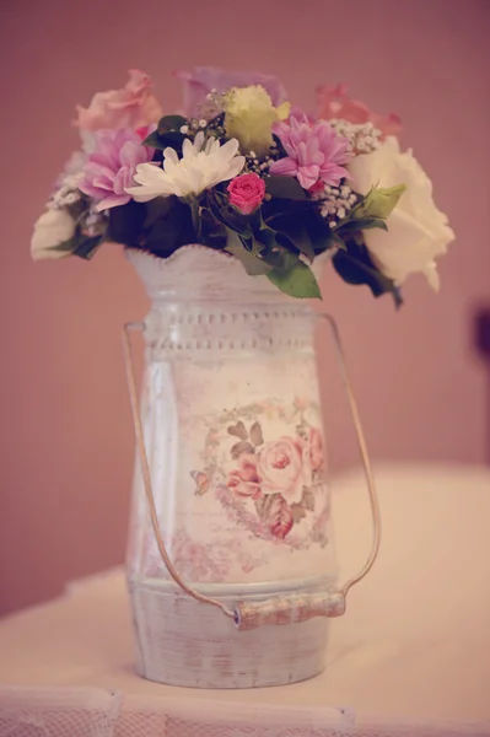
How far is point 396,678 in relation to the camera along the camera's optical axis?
0.75 metres

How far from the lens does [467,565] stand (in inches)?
46.3

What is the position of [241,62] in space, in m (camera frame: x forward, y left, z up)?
(2.41, 0.01, 0.81)

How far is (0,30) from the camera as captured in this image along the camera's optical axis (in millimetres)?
1959

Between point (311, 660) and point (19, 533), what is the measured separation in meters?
1.33

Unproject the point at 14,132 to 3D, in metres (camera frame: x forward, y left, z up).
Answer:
(1.98, 0.50, 0.51)

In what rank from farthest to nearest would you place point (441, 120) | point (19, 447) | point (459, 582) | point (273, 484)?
point (441, 120)
point (19, 447)
point (459, 582)
point (273, 484)

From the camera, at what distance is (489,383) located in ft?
10.0

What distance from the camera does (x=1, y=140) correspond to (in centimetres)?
196

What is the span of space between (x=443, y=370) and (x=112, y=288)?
52.5 inches

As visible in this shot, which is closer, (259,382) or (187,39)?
(259,382)

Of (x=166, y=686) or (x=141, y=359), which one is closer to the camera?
(x=166, y=686)

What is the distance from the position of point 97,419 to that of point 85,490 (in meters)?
0.17

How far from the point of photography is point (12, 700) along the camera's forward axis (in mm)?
691

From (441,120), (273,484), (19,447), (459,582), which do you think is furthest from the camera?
(441,120)

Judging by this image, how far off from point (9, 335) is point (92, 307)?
236mm

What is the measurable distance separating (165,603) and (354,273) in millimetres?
329

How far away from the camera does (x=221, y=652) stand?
73 centimetres

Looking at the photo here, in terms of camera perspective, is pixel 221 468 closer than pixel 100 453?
Yes

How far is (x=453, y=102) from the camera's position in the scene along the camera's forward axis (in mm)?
2973

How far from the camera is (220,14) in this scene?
2359 millimetres

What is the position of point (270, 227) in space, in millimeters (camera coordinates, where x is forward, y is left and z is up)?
(714, -20, 110)

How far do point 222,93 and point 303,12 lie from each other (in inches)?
77.1
